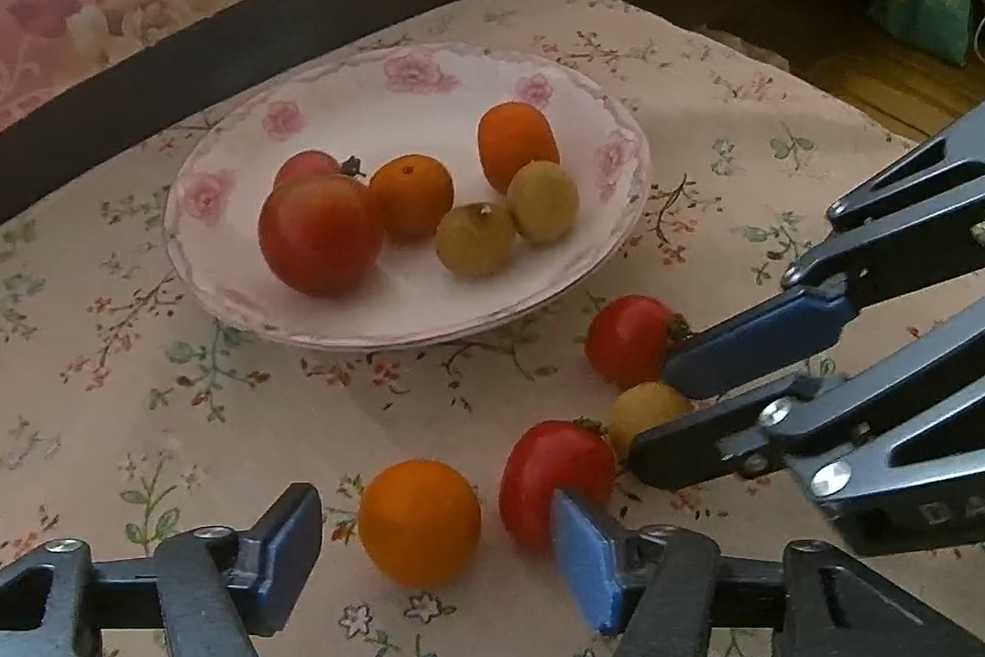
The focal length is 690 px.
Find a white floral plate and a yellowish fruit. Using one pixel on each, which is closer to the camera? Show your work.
White floral plate: pixel (392, 103), depth ≈ 30.6 cm
Yellowish fruit: pixel (540, 193), depth ≈ 22.8 cm
Depths: 22.8 < 30.6
Answer: yellowish fruit
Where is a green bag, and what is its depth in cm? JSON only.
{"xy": [922, 3], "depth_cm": 84.7}
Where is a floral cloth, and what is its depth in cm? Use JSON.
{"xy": [51, 388], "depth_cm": 23.4}
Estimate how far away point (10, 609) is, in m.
0.078
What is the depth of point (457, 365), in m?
0.226
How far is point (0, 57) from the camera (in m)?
0.265
